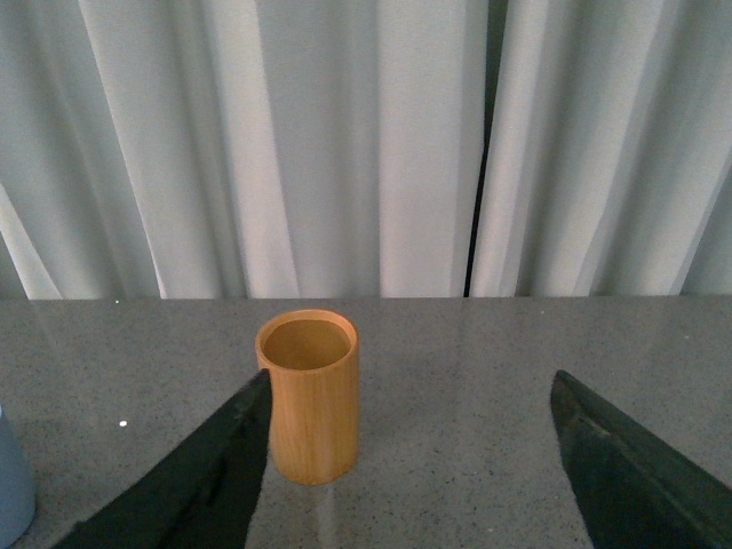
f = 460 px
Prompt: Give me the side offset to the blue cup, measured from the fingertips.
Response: 11.1 inches to the left, more or less.

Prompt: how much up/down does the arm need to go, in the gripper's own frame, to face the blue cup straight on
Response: Nudge it 9.5 inches down.

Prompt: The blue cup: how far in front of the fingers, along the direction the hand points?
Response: That'd be 5.9 inches.

